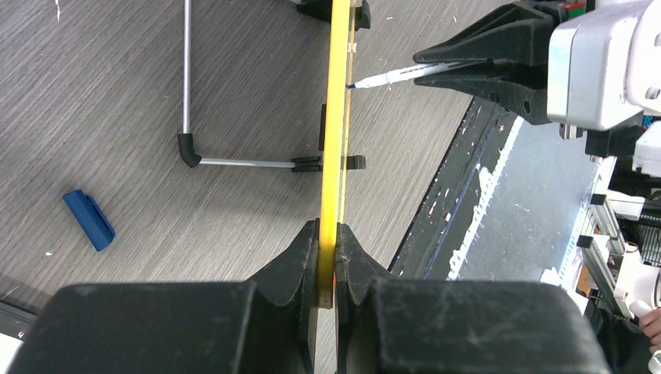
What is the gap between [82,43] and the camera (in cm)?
21.6

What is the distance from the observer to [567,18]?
170mm

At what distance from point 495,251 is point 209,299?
23.08 inches

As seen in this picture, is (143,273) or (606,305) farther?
(606,305)

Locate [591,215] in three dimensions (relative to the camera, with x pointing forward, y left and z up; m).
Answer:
(0.796, -0.624, -0.063)

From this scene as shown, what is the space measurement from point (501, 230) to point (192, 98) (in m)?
0.50

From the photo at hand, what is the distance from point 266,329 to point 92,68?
0.25 metres

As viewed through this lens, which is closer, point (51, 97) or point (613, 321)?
point (51, 97)

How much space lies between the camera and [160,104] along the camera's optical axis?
0.24 m

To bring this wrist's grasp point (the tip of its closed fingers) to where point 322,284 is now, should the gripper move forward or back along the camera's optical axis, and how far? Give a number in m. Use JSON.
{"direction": "back", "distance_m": 0.028}

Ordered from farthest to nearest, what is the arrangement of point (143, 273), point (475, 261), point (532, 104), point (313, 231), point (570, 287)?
point (570, 287), point (475, 261), point (143, 273), point (532, 104), point (313, 231)

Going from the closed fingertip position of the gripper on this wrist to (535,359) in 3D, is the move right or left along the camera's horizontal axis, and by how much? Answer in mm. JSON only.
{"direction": "right", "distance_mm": 21}

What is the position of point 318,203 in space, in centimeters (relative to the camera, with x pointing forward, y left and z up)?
(33.4, 1.2, -1.4)

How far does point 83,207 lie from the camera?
0.707 feet

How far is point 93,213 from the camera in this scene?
0.22m

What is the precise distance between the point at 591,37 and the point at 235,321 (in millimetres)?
155

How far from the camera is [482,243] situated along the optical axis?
1.688 feet

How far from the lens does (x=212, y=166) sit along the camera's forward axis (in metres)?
0.27

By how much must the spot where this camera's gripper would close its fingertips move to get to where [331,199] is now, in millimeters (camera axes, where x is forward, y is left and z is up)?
(-27, -3, 14)

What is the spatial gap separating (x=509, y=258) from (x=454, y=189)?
208mm

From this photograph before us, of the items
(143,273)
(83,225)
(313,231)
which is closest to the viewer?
(313,231)

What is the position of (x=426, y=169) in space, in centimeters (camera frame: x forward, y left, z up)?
(42.8, -12.3, 2.5)

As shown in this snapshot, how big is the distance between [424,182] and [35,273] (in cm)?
38.0

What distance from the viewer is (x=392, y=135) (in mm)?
389

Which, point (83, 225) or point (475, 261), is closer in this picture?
point (83, 225)

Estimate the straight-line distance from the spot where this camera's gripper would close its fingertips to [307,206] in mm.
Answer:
179

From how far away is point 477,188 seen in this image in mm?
496
